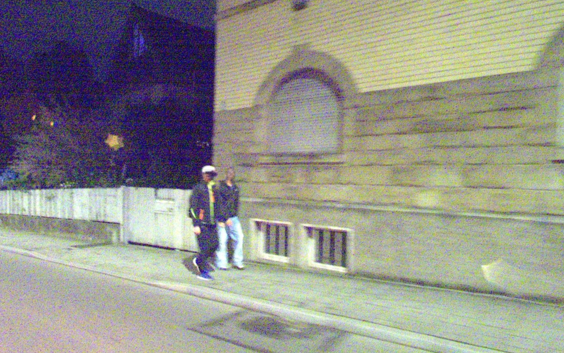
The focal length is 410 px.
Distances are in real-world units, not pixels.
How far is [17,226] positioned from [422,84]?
15.6 meters

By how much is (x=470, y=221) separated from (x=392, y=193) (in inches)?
45.2

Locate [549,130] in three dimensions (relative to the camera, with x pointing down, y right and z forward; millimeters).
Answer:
(-540, 3223, 5261)

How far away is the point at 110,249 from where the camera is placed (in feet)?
33.5

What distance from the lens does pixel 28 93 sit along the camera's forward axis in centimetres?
2687

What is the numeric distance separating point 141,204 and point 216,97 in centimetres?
365

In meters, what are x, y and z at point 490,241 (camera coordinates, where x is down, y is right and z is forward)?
(0.82, 2.68, 5.53)

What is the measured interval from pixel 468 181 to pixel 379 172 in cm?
127

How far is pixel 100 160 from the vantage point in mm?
15604

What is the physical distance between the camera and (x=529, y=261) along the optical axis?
5288 millimetres

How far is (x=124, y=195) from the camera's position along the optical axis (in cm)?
1087

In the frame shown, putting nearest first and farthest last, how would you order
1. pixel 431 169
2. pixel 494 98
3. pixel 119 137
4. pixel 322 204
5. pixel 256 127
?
pixel 494 98 → pixel 431 169 → pixel 322 204 → pixel 256 127 → pixel 119 137

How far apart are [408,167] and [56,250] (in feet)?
28.8

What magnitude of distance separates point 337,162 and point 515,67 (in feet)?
9.10

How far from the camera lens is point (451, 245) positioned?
19.1 feet

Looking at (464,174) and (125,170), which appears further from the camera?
(125,170)

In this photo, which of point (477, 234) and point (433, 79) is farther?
point (433, 79)

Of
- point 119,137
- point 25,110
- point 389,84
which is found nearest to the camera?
point 389,84

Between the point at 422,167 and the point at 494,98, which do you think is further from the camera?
the point at 422,167

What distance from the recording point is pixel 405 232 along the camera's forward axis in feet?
20.4

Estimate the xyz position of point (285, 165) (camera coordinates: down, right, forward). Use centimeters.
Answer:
(-19, 6, 766)

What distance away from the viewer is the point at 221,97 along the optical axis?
28.8 feet

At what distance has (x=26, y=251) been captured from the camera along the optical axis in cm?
1005
